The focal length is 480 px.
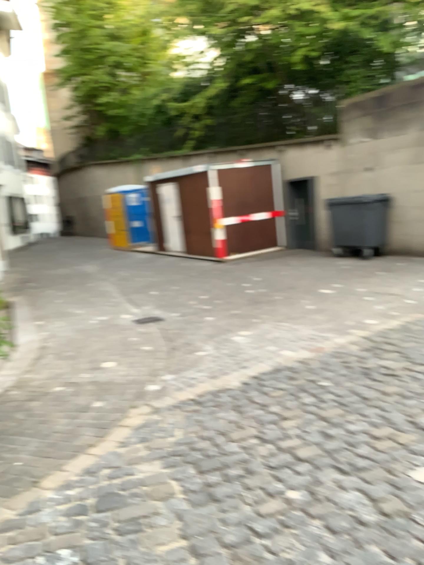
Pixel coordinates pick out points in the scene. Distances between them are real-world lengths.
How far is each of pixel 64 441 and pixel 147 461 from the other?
27.8 inches

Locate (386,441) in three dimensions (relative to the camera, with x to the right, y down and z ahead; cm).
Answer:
(106, 98, 290)

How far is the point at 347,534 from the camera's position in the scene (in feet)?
7.05

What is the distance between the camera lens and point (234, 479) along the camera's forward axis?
2.68m

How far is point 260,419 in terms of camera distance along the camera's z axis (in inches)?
134

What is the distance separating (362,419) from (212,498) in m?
1.25

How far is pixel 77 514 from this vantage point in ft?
8.08

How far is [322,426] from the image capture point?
3195 mm

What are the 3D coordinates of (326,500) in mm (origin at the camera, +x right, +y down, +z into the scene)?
(571, 1104, 2391)

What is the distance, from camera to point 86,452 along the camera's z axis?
311cm

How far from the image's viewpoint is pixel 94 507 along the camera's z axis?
2508 mm

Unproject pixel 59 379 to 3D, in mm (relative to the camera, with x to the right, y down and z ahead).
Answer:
(-1444, 931, 4496)

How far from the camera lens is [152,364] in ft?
15.7

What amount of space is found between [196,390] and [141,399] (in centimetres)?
47

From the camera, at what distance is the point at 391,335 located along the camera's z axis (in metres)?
4.97

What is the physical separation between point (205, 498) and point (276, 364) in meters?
2.15
